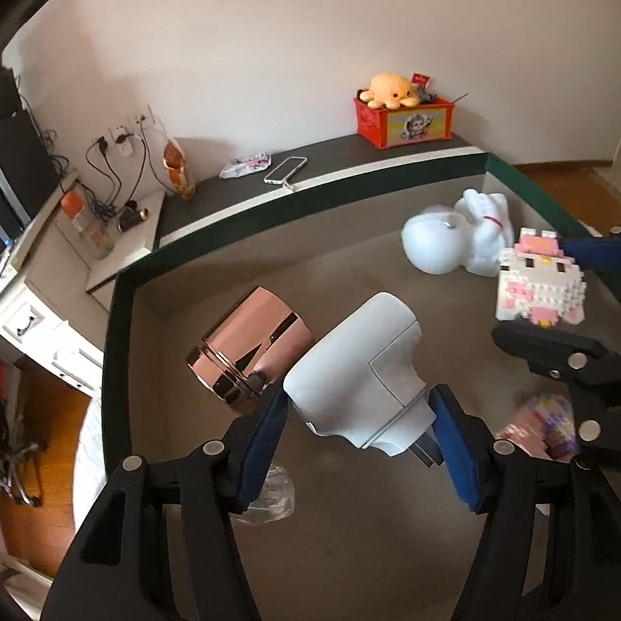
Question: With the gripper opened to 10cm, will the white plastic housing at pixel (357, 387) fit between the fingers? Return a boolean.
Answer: true

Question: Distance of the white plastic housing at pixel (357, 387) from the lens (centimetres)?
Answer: 9.9

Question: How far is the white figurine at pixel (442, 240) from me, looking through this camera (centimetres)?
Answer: 15.3

